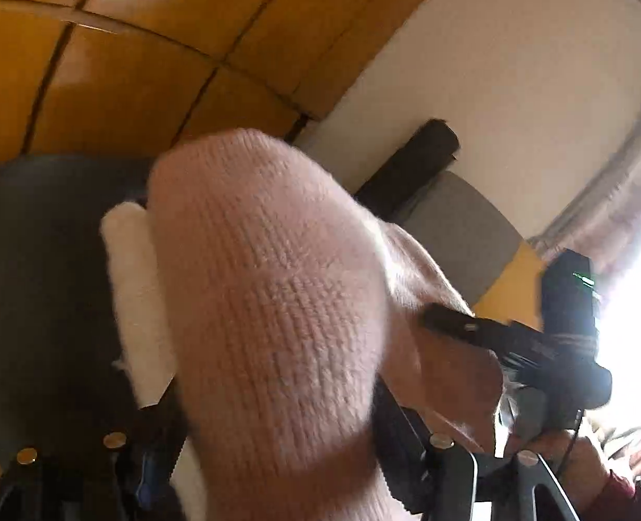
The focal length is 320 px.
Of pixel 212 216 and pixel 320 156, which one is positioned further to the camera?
pixel 320 156

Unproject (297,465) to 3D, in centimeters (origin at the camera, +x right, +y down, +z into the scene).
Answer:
(-0.5, 5.7, 7.7)

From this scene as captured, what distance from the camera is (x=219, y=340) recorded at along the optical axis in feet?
0.30

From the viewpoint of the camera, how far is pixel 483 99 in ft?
3.03

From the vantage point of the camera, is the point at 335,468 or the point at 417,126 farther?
the point at 417,126

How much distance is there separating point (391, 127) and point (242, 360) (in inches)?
41.47

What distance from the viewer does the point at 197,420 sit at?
0.09 m

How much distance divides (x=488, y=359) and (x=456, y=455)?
0.13 meters

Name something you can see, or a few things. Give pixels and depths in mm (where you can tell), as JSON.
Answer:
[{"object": "pink knit sweater", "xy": [268, 323], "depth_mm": 93}, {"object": "dark table", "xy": [19, 261]}, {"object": "white garment", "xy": [138, 292]}]

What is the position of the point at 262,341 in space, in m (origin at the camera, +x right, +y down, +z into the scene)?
(-0.017, 0.024, 0.090)

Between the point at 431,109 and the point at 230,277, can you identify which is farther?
the point at 431,109

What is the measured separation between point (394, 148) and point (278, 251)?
1005 mm

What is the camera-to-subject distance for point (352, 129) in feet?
3.32

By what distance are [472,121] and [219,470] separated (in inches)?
46.41

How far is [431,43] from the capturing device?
88.9cm

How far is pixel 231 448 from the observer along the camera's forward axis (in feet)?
0.26

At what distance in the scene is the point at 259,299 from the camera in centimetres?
9.6

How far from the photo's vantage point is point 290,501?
7.2cm
